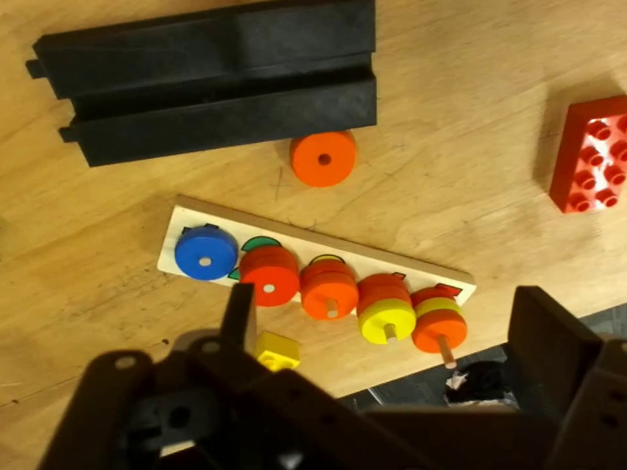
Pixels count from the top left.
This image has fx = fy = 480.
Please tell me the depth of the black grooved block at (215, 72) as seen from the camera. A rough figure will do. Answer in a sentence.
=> Its depth is about 0.22 m.
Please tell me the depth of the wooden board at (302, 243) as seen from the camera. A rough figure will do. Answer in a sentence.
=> Its depth is about 0.30 m.
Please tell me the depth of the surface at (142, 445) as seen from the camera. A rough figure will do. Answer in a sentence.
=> Its depth is about 0.11 m.
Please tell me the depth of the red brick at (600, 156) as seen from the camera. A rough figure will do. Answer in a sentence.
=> Its depth is about 0.27 m.
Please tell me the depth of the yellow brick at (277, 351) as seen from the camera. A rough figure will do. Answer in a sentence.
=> Its depth is about 0.36 m.
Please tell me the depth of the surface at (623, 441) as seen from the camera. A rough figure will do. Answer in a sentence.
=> Its depth is about 0.08 m.
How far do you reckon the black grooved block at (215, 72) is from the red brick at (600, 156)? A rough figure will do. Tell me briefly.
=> About 0.21 m apart.
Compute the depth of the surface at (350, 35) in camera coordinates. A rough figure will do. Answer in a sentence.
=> It's roughly 0.22 m from the lens.
